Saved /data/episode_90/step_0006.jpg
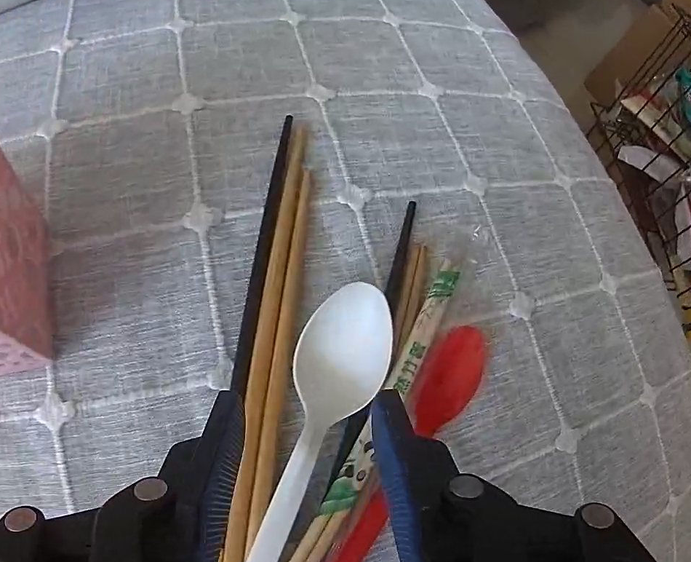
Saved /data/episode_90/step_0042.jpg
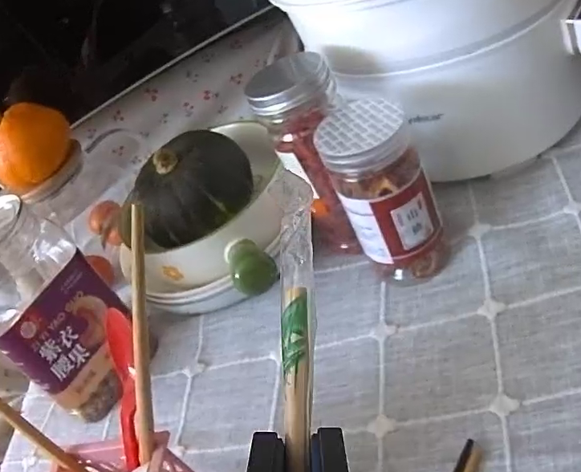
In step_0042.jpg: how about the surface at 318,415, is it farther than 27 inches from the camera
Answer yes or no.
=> no
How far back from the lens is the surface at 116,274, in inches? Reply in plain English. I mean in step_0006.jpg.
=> Somewhere near 6.7 inches.
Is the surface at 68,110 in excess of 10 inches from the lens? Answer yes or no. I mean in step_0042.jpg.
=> yes
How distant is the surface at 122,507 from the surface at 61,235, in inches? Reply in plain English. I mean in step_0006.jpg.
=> Approximately 5.8 inches.
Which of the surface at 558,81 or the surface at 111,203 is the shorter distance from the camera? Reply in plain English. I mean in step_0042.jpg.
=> The surface at 558,81 is the nearer one.
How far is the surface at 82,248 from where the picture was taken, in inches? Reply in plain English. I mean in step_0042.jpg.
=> I'd estimate 23.4 inches.
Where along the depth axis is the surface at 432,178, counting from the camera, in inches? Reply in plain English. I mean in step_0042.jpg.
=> It's about 17.6 inches away.
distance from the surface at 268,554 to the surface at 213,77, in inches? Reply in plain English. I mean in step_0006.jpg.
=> approx 9.1 inches
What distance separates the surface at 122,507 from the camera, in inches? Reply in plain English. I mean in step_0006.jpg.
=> It's roughly 2.6 inches from the lens.
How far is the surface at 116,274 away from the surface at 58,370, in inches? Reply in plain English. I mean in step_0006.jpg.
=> My estimate is 1.9 inches.
